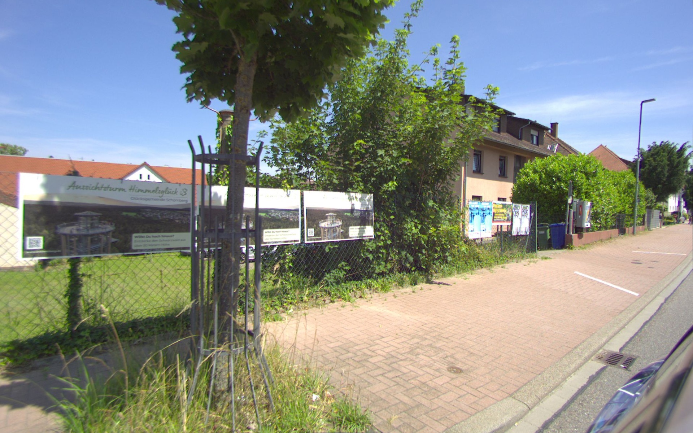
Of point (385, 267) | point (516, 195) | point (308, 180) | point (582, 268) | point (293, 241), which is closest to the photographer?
point (293, 241)

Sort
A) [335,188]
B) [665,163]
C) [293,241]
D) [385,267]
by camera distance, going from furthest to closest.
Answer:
[665,163] → [385,267] → [335,188] → [293,241]

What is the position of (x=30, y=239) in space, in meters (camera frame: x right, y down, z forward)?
(-2.61, 0.22, 3.00)

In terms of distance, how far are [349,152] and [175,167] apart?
125 ft

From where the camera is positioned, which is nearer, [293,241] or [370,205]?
[293,241]

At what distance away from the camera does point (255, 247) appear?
4622 mm

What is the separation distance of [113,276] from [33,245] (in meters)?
16.9

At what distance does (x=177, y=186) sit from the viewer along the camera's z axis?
3846 mm

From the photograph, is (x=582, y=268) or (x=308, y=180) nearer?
(x=308, y=180)

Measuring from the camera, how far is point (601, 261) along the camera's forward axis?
406 inches

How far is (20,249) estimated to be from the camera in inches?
117

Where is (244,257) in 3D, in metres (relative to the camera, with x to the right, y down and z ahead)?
(-1.24, 0.56, 4.56)

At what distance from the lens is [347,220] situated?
5460 mm

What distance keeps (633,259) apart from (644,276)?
336 centimetres

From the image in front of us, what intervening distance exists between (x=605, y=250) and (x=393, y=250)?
10.7m

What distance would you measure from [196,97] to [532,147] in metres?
26.6

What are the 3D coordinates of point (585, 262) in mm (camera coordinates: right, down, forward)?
(6656, 1330, 9794)

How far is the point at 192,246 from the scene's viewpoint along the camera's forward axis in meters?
3.99

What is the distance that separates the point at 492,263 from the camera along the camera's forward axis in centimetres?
871

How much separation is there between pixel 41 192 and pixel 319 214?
10.0ft

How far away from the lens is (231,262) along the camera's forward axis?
447cm

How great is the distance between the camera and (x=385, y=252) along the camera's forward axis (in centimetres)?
615
